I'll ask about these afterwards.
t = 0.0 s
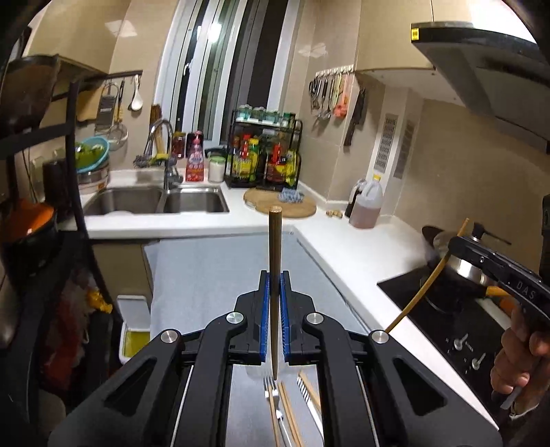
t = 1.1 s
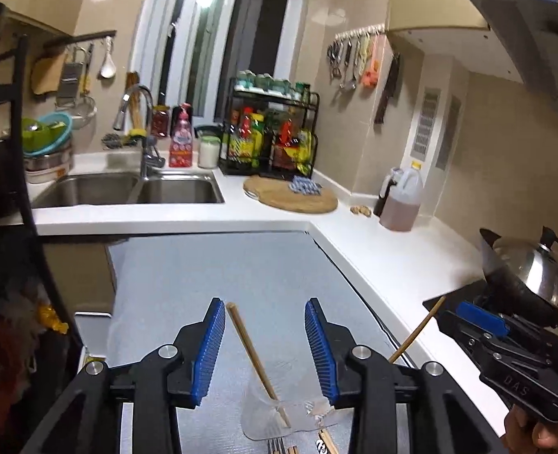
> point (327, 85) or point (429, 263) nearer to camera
point (429, 263)
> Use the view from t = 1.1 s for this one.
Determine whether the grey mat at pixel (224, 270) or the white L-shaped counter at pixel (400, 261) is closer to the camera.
grey mat
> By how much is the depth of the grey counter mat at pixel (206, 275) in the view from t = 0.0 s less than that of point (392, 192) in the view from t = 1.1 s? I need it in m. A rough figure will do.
0.23
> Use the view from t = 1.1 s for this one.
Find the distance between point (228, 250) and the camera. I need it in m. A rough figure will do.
0.60
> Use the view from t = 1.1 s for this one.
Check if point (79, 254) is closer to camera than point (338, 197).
yes
